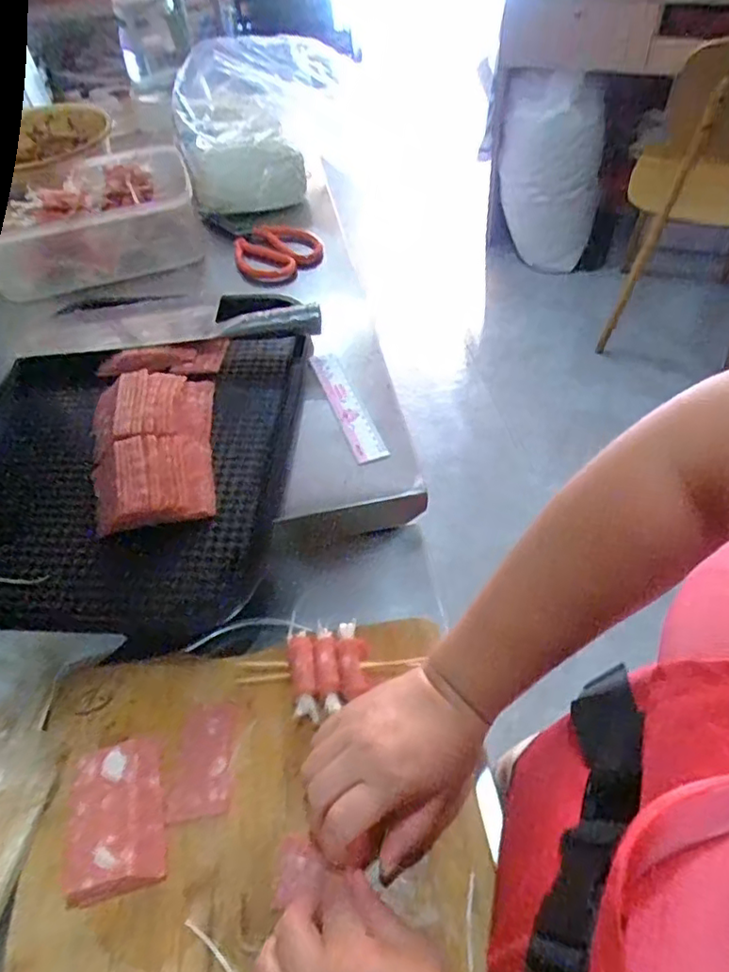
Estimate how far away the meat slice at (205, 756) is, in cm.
42.8
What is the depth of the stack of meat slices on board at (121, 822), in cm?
39.6
